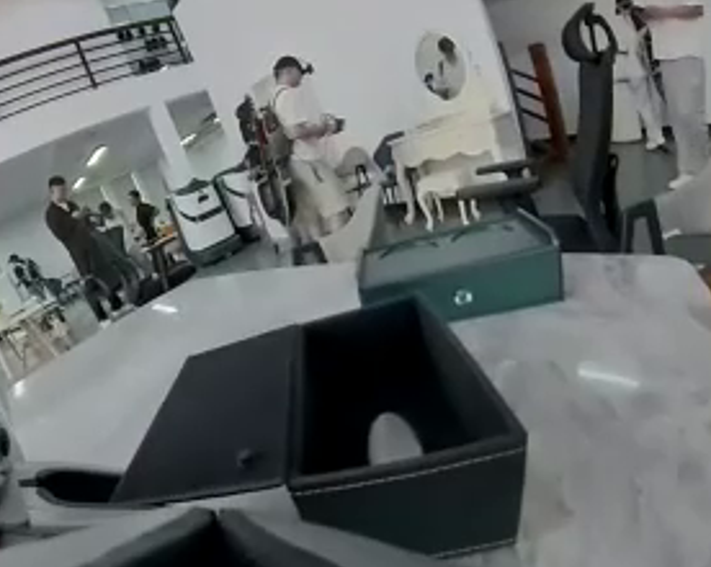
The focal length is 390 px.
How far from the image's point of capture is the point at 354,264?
843 mm

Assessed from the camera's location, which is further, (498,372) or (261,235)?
(261,235)

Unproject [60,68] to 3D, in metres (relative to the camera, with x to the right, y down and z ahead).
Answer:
(-3.771, -3.161, 3.961)

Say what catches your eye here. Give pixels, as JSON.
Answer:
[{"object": "box", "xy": [408, 431]}]

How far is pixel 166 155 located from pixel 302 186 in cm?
227.6

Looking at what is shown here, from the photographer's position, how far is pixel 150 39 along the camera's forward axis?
4931mm

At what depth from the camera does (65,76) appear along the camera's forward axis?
4029 millimetres

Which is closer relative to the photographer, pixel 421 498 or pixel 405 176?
pixel 421 498

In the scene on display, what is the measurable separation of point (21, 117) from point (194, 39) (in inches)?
107.41

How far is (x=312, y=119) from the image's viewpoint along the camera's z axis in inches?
170.25

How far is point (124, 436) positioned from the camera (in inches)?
16.68

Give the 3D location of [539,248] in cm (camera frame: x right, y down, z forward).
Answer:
(21.4, -4.1, 46.6)

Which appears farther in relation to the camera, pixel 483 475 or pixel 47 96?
pixel 47 96

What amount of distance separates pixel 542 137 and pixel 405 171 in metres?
2.254

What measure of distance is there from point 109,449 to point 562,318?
572mm

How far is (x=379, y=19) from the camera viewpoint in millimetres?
3476

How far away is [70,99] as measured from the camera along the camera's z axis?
3.975 meters

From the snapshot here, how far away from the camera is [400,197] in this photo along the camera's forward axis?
4035mm
